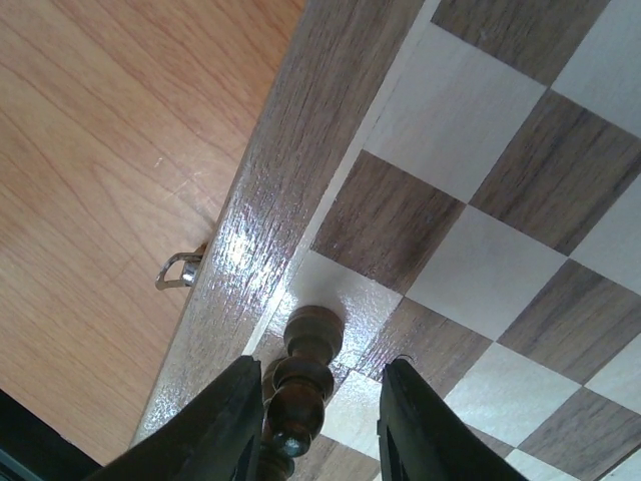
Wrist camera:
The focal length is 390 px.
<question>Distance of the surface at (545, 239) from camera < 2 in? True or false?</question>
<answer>false</answer>
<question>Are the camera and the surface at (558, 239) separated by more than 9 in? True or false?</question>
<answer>false</answer>
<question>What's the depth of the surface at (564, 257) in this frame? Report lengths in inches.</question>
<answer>Estimated at 3.9 in.</answer>
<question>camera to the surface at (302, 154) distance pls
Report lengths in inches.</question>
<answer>Its depth is about 3.9 in.</answer>
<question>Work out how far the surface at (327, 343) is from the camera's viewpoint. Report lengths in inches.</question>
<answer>Depth: 4.1 in.</answer>
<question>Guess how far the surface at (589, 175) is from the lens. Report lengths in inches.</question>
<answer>I'd estimate 3.6 in.</answer>
